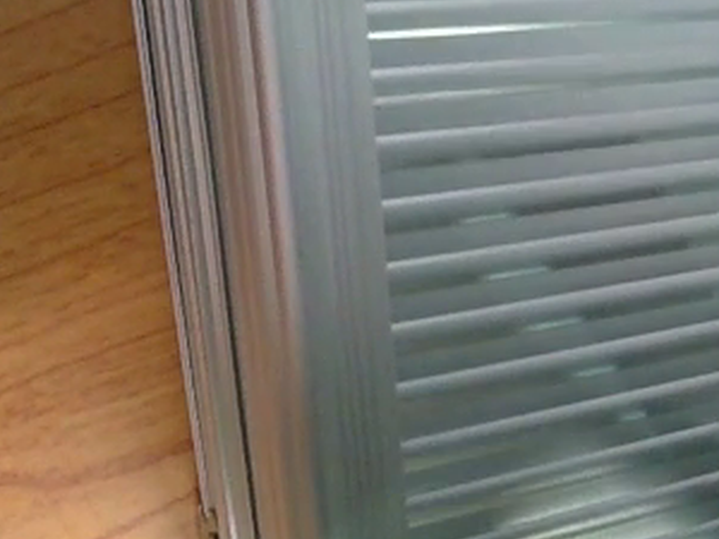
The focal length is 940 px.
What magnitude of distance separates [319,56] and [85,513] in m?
0.087

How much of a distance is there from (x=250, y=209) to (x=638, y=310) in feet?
0.113

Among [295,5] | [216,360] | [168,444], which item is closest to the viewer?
[295,5]

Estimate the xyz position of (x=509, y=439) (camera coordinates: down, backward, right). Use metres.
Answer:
(0.014, -0.078, 0.012)

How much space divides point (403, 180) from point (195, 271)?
39 millimetres

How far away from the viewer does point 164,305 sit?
5.10 inches

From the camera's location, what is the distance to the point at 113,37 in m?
0.123

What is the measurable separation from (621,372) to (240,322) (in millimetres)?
33

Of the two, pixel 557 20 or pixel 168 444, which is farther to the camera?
pixel 168 444

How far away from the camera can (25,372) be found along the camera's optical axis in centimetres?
12.5

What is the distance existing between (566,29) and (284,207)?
0.027 meters

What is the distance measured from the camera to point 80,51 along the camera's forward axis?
12.1 centimetres

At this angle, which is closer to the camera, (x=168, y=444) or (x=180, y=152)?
(x=180, y=152)

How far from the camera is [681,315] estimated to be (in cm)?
8.2

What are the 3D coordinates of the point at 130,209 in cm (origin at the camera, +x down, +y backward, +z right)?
(-0.8, -12.6, -3.1)

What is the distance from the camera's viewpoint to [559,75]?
7.5 cm

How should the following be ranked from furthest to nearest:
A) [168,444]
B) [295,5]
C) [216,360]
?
[168,444] > [216,360] > [295,5]

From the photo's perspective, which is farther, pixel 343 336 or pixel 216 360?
pixel 216 360

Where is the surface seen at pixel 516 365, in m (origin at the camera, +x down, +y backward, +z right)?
(0.008, -0.077, 0.013)

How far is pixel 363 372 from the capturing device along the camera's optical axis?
0.237ft

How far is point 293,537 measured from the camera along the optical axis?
0.075 m

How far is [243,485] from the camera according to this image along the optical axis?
3.69 inches
